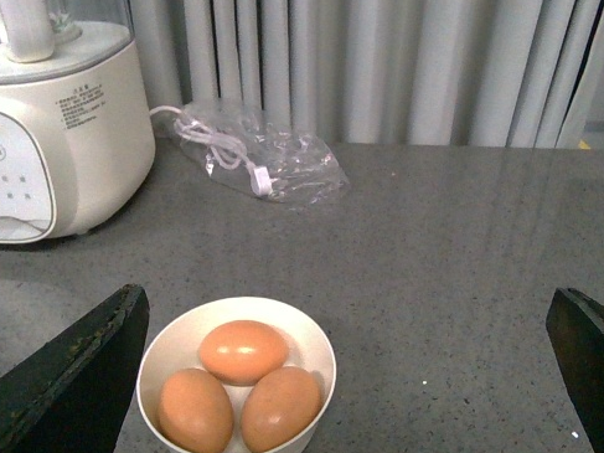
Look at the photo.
Prompt: Relative to the hand, does the bowl @ x=170, y=341 fall on the left or right? Answer in a sentence.
Response: I'd say left.

Prompt: How much do I need to move up or down, in my own frame, to center the gripper on the bowl @ x=170, y=341? No need to be exact. Tell me briefly.
Response: 18 cm down relative to the gripper axis.

Prompt: how far do I still have to push forward to be even with the bowl @ x=170, y=341
No need to be exact. Tell me briefly.
Response: Around 15 cm to go.

